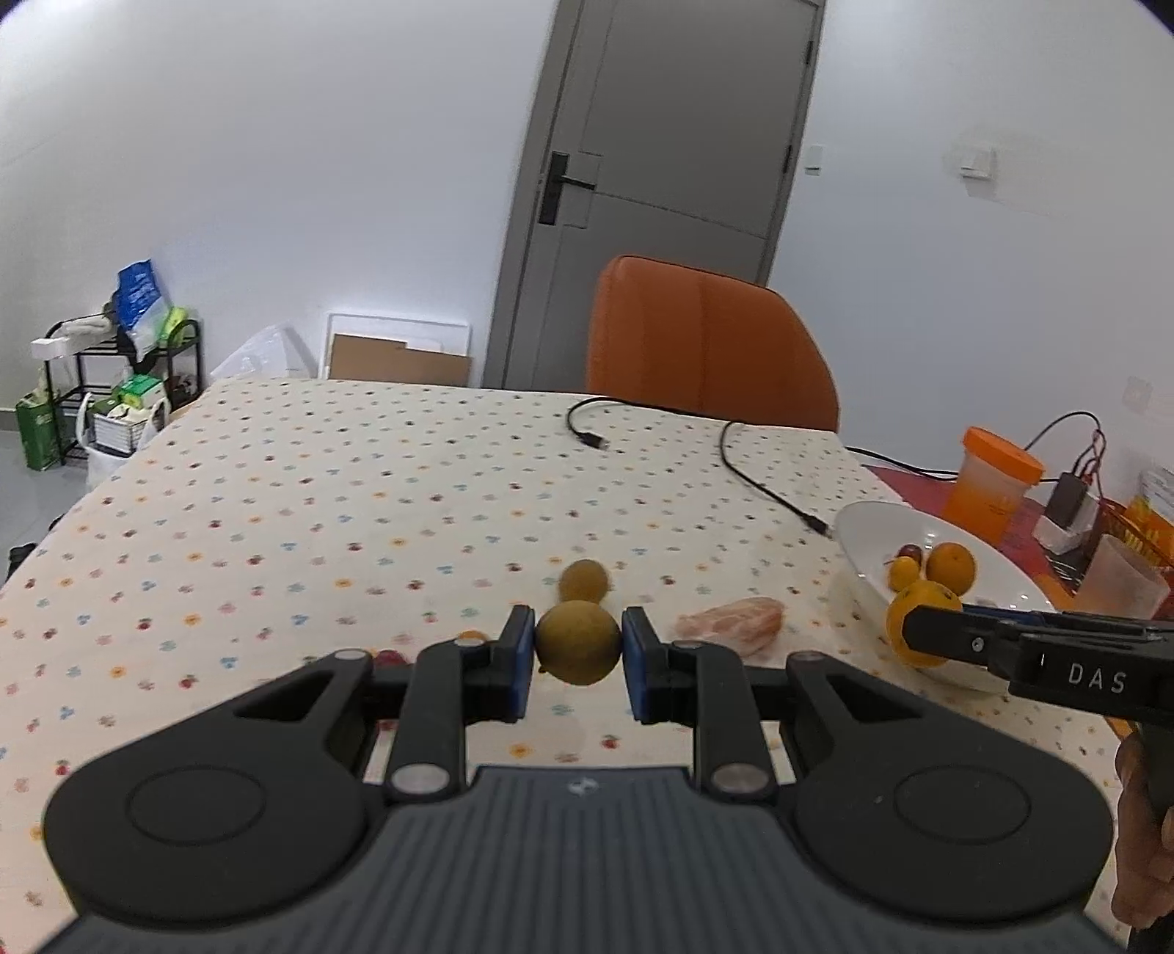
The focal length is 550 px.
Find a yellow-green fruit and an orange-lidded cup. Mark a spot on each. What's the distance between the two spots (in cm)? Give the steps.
Yellow-green fruit: at (585, 581), depth ≈ 27.1 cm
Orange-lidded cup: at (1000, 472), depth ≈ 42.7 cm
Offset across the image ≈ 41.8 cm
Depth offset = 42.7 - 27.1 = 15.6 cm
Total distance = √(offset across the image² + depth offset²) = √(41.8² + 15.6²) = 44.6 cm
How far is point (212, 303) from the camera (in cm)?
142.0
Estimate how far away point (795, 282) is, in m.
1.572
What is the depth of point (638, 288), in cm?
64.8
